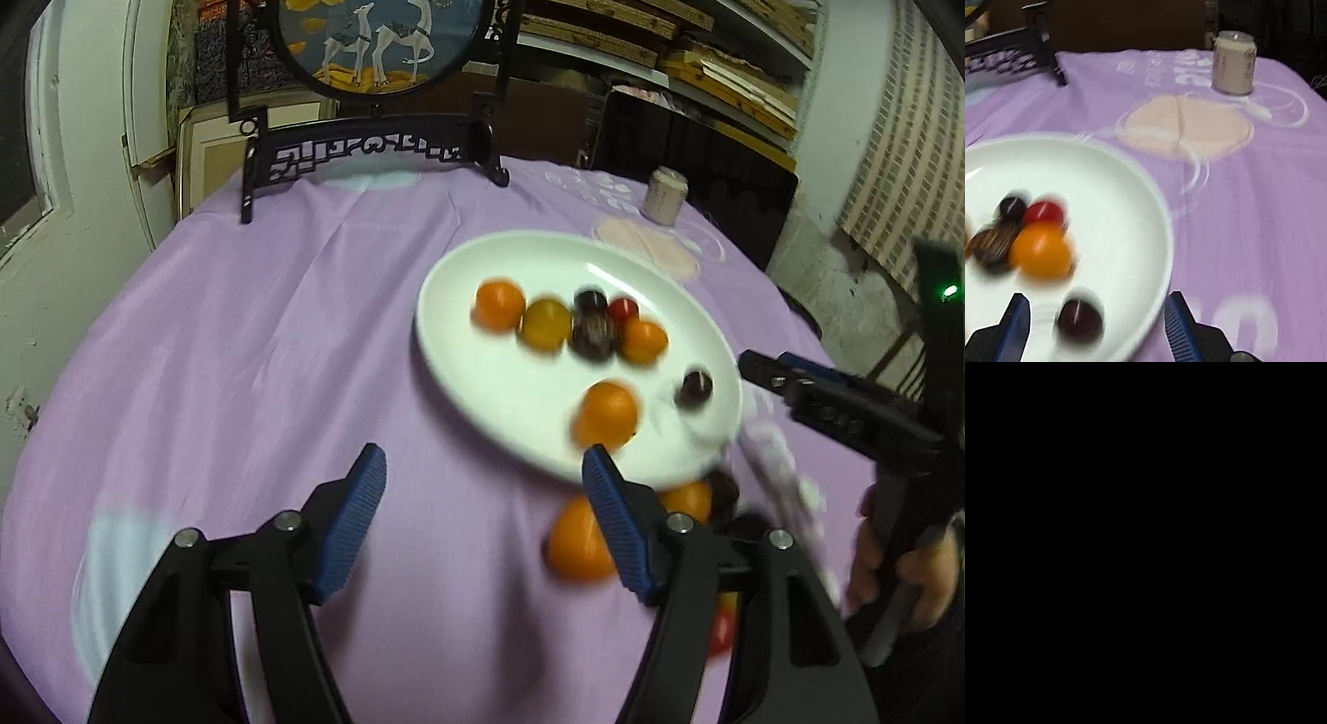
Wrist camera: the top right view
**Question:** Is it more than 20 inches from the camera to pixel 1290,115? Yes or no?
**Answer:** No

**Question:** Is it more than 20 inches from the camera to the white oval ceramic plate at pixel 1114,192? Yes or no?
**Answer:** No

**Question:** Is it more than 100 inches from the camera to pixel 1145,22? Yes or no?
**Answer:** No

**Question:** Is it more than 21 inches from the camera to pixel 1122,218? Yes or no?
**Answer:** No

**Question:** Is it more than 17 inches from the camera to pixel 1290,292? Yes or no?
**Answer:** No

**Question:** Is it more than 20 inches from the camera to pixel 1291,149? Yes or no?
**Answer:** No

